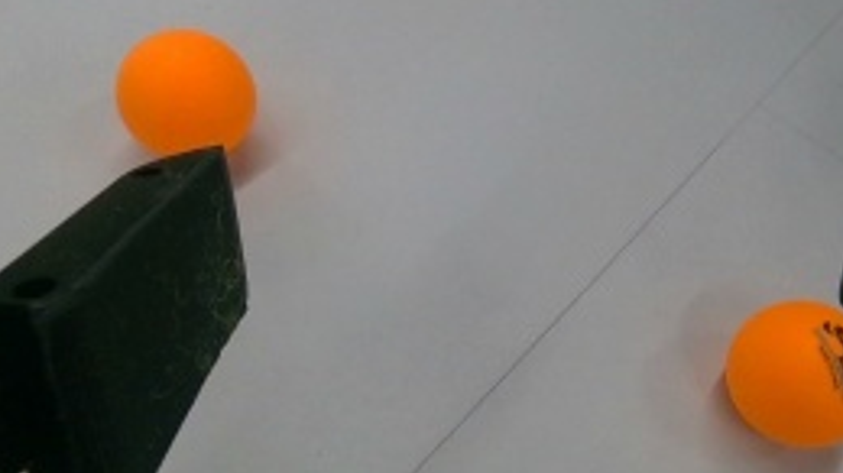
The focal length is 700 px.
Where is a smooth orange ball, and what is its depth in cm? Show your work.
Location: (186, 85)
Edges: (118, 92), (254, 92)
Size in pixels = 254 - 118 = 136 px
Actual size ≈ 3.8 cm
Depth = focal length · actual size / size in pixels = 700 · 3.8 / 136 = 19.6 cm
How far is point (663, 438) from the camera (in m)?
0.199
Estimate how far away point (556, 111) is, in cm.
26.6
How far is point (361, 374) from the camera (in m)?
0.195
